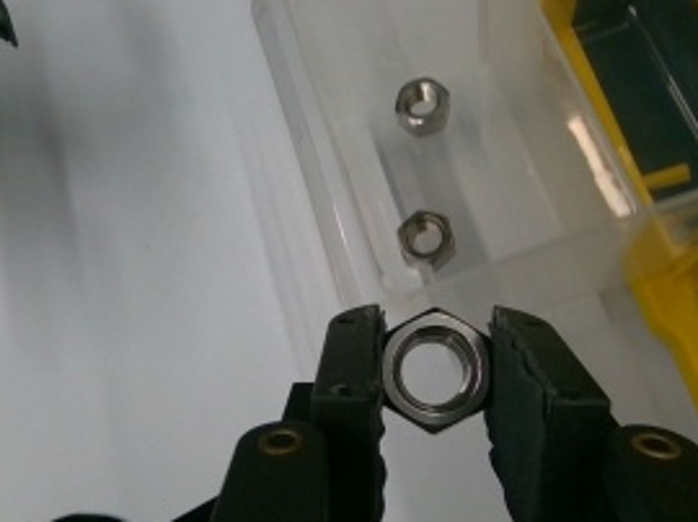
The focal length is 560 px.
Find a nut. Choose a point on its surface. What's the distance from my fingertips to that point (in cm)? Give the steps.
Where the fingertips would meet: pixel (423, 353), depth ≈ 11.2 cm
Nut: pixel (422, 96), depth ≈ 23.3 cm
Ahead = object depth - fingertip depth = 23.3 - 11.2 = 12.1 cm
Right of the fingertips ≈ 1.0 cm
Down from the fingertips ≈ -9.8 cm
Total distance = √(ahead² + right² + down²) = √(12.1² + 1.0² + (-9.8)²) = 15.6 cm
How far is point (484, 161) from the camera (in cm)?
25.6
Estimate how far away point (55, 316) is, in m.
0.268
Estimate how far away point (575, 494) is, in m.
0.073
